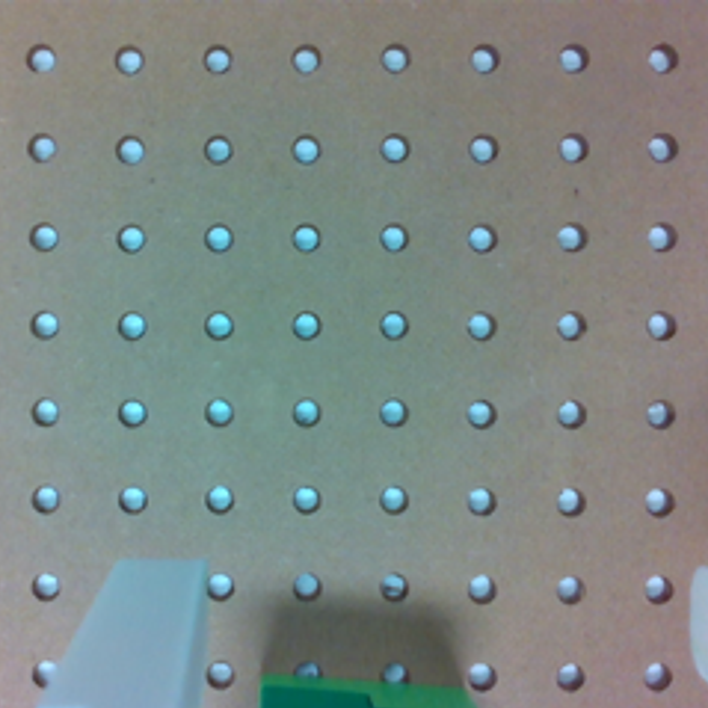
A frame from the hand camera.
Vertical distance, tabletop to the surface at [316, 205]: 0 mm
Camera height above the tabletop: 262 mm
